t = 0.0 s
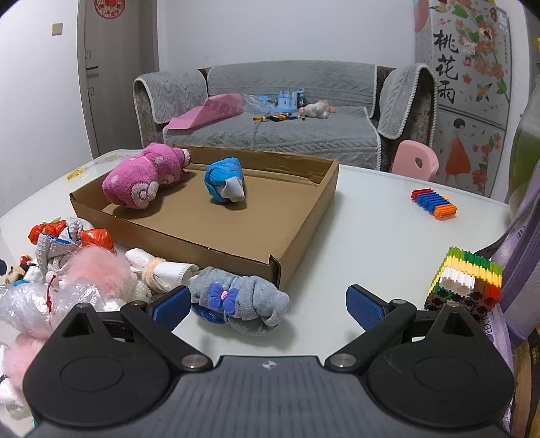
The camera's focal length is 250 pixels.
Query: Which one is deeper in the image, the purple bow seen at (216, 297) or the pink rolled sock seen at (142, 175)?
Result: The pink rolled sock
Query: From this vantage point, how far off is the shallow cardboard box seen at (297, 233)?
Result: 19.2 cm
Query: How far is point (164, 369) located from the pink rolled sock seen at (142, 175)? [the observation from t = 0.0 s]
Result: 29.6 cm
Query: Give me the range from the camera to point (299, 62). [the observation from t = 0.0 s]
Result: 133.8 cm
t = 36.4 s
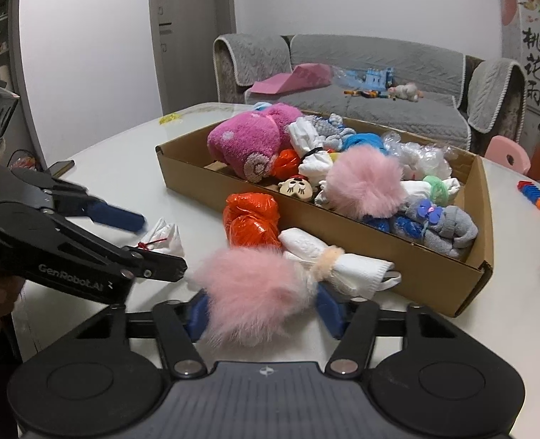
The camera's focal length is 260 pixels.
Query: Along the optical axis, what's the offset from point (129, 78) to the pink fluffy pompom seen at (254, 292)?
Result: -116.3 cm
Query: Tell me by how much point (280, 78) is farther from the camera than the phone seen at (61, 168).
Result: 98.8 cm
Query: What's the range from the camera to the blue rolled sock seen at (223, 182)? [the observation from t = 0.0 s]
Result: 29.2 cm
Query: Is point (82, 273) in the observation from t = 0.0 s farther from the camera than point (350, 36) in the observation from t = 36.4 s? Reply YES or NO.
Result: NO
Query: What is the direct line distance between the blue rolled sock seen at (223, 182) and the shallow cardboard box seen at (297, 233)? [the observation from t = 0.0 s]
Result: 13.9 cm
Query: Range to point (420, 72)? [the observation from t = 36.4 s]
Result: 117.8 cm
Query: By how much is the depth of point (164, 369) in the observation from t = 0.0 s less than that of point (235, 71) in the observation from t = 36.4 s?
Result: 123.5 cm
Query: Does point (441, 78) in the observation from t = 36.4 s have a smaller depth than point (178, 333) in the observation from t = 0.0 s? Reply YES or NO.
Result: NO
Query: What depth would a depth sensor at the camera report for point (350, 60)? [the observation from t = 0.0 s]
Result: 129.5 cm
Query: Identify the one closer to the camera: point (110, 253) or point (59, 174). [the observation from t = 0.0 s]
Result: Point (110, 253)
